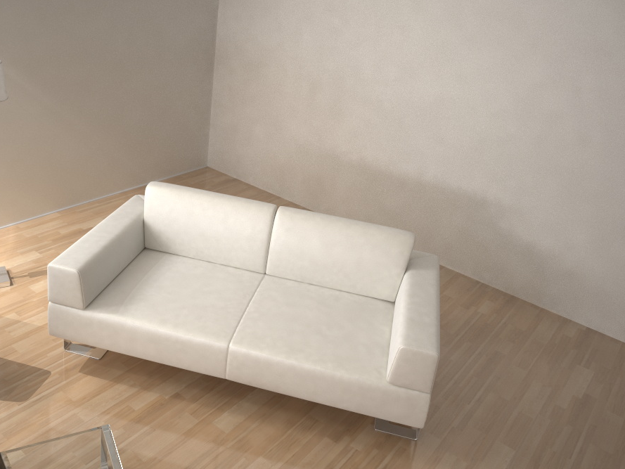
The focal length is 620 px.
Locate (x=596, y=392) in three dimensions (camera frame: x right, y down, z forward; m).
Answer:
(1.51, 0.82, 3.46)

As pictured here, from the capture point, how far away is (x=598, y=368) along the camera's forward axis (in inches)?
144

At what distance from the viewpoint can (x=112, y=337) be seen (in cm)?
288

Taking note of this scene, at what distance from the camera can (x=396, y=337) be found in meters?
2.72

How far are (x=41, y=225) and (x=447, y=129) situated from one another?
9.45ft

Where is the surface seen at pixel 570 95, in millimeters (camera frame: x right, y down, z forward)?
(1531, -824, 3620)

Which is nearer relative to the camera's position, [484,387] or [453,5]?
[484,387]

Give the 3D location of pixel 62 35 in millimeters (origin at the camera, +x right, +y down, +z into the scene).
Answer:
(-1676, -1323, 3938)

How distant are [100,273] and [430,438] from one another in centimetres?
172

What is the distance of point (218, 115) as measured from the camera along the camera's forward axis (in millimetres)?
5355

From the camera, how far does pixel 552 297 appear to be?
4.10m

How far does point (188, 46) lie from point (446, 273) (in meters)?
2.70

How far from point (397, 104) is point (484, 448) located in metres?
2.30

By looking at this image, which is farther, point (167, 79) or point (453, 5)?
point (167, 79)

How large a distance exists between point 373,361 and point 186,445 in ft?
2.88

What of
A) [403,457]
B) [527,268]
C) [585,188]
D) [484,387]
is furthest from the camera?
[527,268]

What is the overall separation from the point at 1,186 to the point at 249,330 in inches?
88.8

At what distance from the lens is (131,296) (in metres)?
2.97

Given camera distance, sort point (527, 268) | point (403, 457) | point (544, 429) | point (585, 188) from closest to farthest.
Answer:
point (403, 457) < point (544, 429) < point (585, 188) < point (527, 268)

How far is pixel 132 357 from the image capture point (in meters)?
3.20

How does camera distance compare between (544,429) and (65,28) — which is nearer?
(544,429)

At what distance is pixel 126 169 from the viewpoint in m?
4.85

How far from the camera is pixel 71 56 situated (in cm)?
406
